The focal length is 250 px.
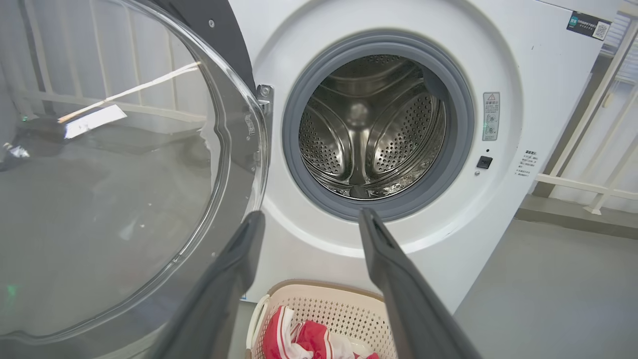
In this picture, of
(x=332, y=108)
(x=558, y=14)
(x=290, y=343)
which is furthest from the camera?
(x=332, y=108)

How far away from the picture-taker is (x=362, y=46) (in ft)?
1.172

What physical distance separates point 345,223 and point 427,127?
1.345ft

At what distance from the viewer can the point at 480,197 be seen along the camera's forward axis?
0.448 meters

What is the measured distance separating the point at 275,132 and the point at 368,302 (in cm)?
40.6

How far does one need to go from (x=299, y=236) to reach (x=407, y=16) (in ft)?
1.355

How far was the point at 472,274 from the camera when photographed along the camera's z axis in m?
0.509

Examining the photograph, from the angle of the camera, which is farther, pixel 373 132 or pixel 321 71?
pixel 373 132

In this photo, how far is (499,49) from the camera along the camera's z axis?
1.126 ft

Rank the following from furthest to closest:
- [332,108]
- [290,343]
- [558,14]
[332,108]
[290,343]
[558,14]

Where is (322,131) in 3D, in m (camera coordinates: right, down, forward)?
(0.020, -0.120, 0.722)

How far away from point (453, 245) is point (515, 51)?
1.136ft

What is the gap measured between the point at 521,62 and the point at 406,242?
1.177 feet

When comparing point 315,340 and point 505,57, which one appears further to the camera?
point 315,340

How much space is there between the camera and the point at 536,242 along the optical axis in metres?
1.025

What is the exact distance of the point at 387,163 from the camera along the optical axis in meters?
0.756

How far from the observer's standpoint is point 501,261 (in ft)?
2.902

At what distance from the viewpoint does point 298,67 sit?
374 mm

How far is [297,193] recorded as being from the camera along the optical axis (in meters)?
0.467

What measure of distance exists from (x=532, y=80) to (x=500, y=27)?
94 millimetres

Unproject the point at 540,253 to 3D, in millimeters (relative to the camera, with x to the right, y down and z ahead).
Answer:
(914, 329, 957)

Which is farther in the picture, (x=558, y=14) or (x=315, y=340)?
(x=315, y=340)

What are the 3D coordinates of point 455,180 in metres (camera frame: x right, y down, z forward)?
(0.254, 0.015, 0.444)
